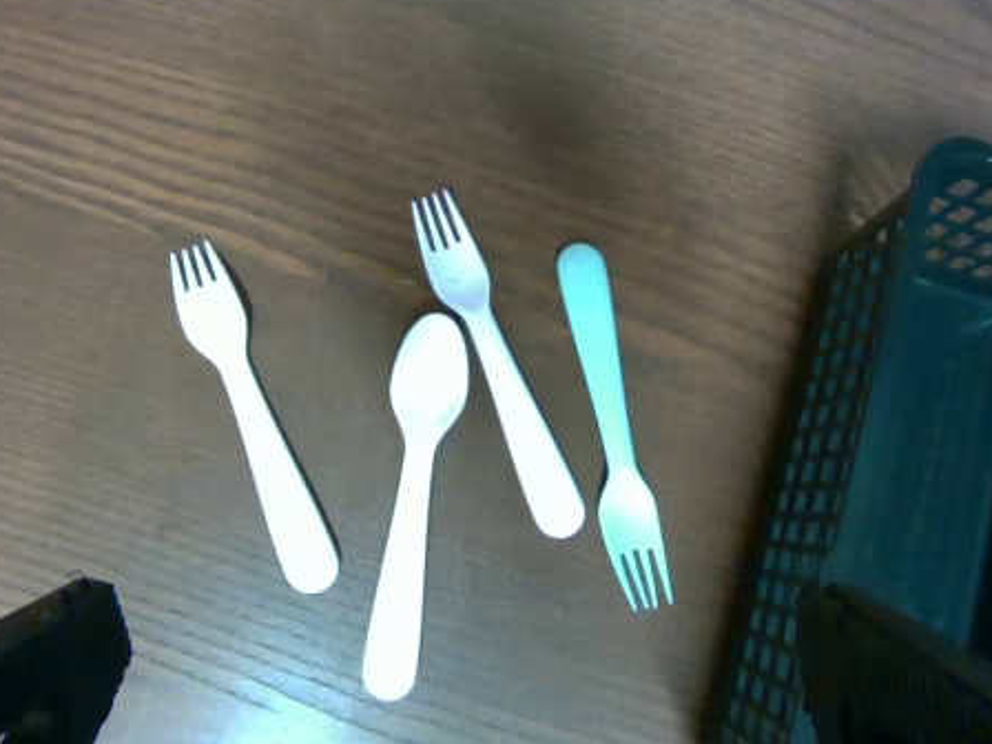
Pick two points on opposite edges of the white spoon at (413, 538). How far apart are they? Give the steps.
Physical span ≈ 16.1 cm
Opposite edges: (398, 697), (435, 314)
Span in pixels = √((435 − 398)² + (697 − 314)²) = 385 px
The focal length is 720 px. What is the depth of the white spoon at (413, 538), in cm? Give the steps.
Depth = focal length × physical span / span in pixels = 720 × 16.1 / 385 = 30.1 cm
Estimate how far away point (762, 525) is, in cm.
31.5
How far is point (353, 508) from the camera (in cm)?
30.6
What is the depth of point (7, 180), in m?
0.318
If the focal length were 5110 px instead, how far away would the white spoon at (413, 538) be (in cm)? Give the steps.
Depth = focal length × physical span / span in pixels = 5110 × 16.1 / 385 = 213.7 cm
